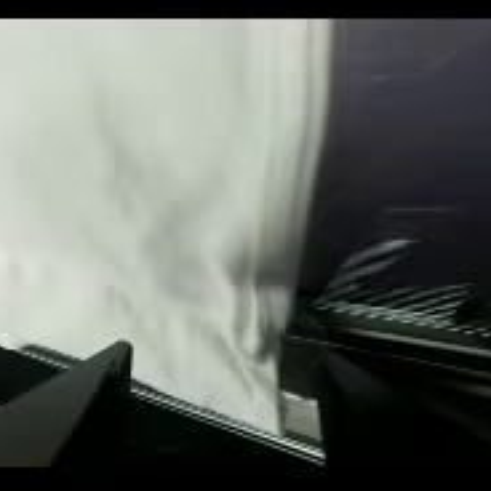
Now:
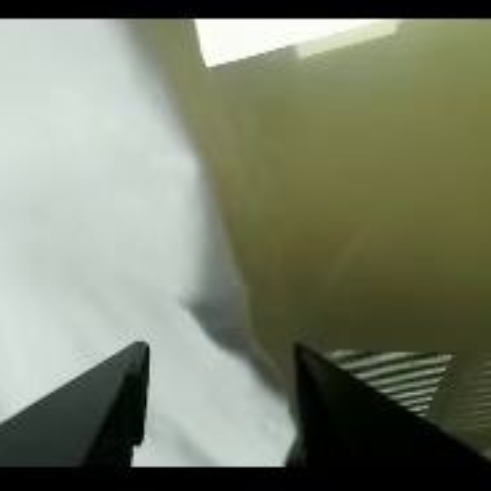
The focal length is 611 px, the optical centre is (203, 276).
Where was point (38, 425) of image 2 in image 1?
on the gripper
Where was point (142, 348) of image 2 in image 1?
on the gripper
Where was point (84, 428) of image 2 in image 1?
on the gripper
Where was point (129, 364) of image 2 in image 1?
on the gripper
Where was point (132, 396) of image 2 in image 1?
on the gripper
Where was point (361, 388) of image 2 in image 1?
on the gripper
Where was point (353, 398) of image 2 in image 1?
on the gripper
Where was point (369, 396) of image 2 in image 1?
on the gripper
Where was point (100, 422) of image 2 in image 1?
on the gripper
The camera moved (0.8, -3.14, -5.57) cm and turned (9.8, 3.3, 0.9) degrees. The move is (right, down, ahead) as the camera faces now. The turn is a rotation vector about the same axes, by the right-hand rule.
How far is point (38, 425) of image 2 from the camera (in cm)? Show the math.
Match in image 1: it moves with the camera, so can't triangulate
Depth by eye: about 11.3 cm
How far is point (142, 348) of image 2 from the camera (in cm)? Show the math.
Match in image 1: it moves with the camera, so can't triangulate
Depth by eye: about 16.0 cm
